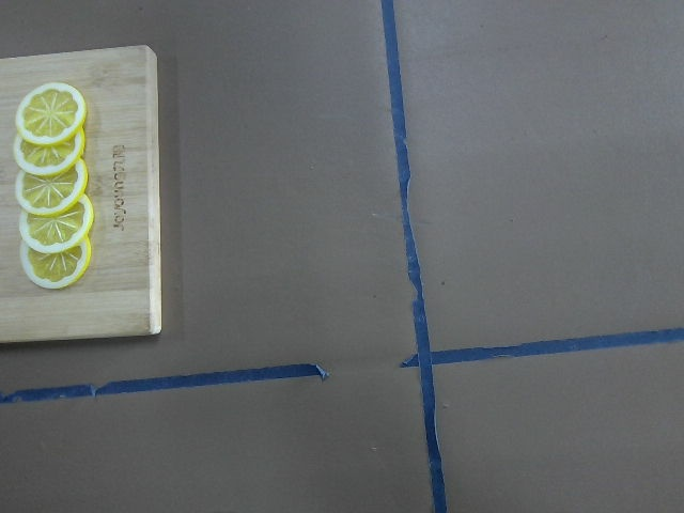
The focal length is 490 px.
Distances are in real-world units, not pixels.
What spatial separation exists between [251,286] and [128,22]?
260mm

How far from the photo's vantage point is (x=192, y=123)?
1.385 feet

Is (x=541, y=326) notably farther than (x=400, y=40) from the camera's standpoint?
No

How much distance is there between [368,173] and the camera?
40.7 cm

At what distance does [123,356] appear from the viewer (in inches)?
15.95

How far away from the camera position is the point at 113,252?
39.8 cm

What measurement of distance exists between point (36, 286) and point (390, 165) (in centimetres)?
30.4

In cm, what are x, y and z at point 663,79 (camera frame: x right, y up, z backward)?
(25.9, 14.2, -39.8)

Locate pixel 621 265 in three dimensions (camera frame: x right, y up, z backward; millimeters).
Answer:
(217, -8, -386)

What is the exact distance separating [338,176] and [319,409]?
0.618 feet

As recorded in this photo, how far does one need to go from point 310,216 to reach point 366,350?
0.385 ft

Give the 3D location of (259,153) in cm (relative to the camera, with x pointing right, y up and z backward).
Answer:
(-7.1, 8.5, -41.5)

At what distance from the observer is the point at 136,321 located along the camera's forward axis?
392mm

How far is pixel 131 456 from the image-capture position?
1.301 ft

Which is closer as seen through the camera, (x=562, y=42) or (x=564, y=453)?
(x=564, y=453)

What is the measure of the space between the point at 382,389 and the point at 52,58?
39.2 cm

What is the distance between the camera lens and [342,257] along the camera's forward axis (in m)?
0.401

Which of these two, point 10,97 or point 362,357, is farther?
point 10,97

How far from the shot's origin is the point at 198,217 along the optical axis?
413mm

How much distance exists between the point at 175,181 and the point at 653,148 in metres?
0.390

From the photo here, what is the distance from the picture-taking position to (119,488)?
1.295ft
